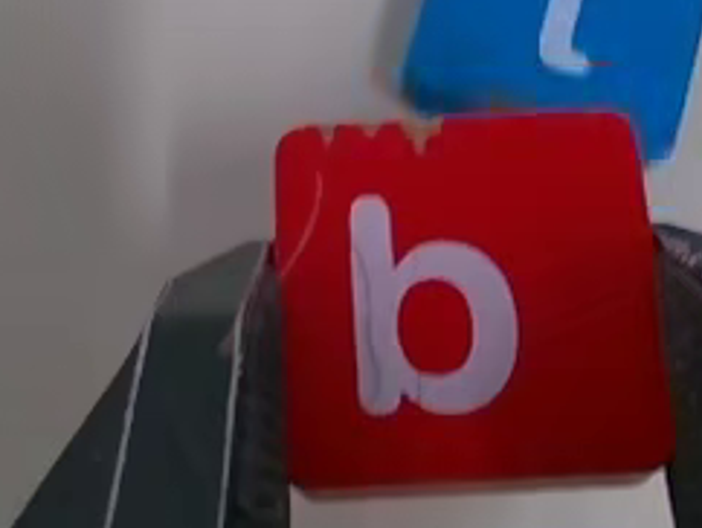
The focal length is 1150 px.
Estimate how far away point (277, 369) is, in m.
0.091
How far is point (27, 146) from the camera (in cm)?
13.0
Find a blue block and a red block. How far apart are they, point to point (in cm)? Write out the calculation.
Blue block: pixel (567, 1), depth ~ 13.2 cm
Red block: pixel (471, 306), depth ~ 9.4 cm
Difference across the image ~ 3.5 cm
Depth difference = 13.2 - 9.4 = 3.8 cm
Straight-line distance = sqrt(difference across the image**2 + depth difference**2) = sqrt(3.5**2 + 3.8**2) = 5.2 cm
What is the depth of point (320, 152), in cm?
9.8
